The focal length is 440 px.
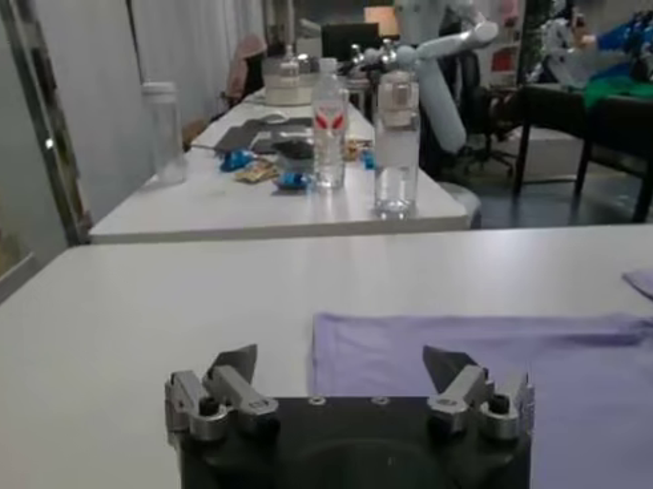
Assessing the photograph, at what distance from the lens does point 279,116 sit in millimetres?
1594

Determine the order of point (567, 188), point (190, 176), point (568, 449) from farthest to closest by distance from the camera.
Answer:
point (567, 188) > point (190, 176) > point (568, 449)

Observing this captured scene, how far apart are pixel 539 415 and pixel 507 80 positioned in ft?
17.546

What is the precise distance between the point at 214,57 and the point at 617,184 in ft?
13.127

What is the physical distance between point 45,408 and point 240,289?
0.215 meters

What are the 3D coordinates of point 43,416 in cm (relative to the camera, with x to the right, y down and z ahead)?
(-21.5, 13.0, 32.0)

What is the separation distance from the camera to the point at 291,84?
6.769 feet

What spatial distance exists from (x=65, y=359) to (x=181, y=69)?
3641 mm

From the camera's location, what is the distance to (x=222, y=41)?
5.129 metres

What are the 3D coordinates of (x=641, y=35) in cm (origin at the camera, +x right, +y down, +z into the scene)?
(381.1, -253.0, 542.8)

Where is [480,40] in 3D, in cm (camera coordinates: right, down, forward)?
(63.4, -83.9, 183.0)

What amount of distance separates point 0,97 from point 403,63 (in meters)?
1.521

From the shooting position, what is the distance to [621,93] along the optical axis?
2.284 metres

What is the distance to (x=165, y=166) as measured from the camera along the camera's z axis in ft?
2.878

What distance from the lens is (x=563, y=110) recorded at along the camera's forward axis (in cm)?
256.5

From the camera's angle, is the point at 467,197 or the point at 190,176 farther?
the point at 467,197

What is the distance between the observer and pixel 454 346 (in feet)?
1.266

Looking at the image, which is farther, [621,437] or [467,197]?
[467,197]

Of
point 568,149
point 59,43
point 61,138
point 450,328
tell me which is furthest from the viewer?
point 568,149

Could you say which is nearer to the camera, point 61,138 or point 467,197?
point 61,138

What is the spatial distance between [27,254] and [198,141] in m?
0.718

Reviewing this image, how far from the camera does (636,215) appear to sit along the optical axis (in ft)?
7.147

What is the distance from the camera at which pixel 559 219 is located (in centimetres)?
281.6
